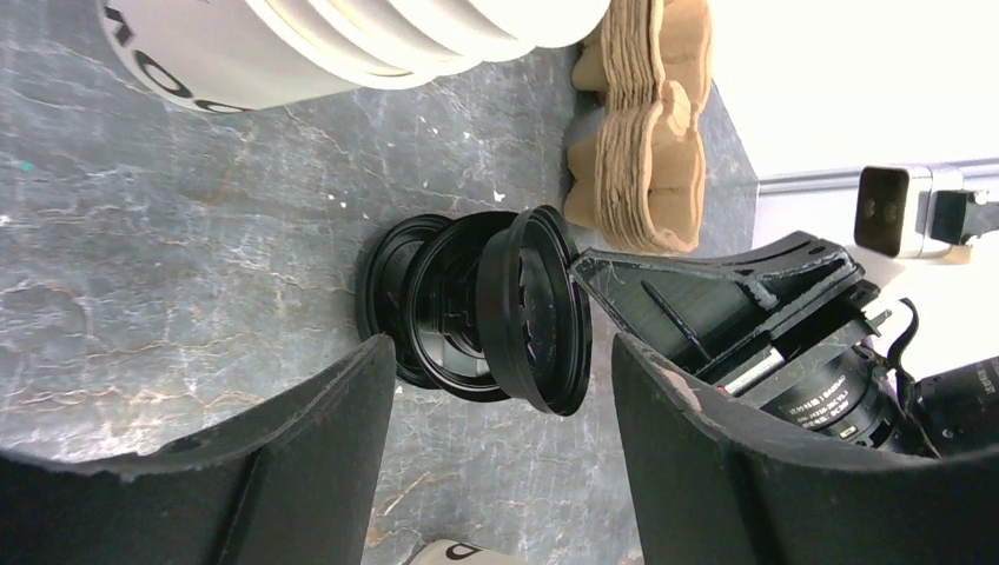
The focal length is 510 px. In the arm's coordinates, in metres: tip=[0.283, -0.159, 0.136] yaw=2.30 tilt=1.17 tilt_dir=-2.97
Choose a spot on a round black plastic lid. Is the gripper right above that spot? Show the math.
Round black plastic lid: pixel (531, 305)
Spot straight below the gripper: (283, 328)
Gap right in the picture: about 0.072 m
Gap up in the picture: about 0.009 m
Picture right, in the arm's axes = (cos(yaw), sin(yaw)) = (cos(2.30), sin(2.30)) = (-0.666, 0.746)
Picture up, in the arm's axes = (-sin(yaw), cos(yaw)) = (-0.746, -0.666)
Move = gap right * picture right + gap up * picture up = 0.072 * (-0.666, 0.746) + 0.009 * (-0.746, -0.666) = (-0.055, 0.048) m
New position = tip + move = (0.283, -0.159) + (-0.055, 0.048) = (0.228, -0.111) m
Length of the move = sqrt((-0.055)^2 + 0.048^2) = 0.073 m
Lined up (within 0.02 m)? 0.073 >= 0.02, so no
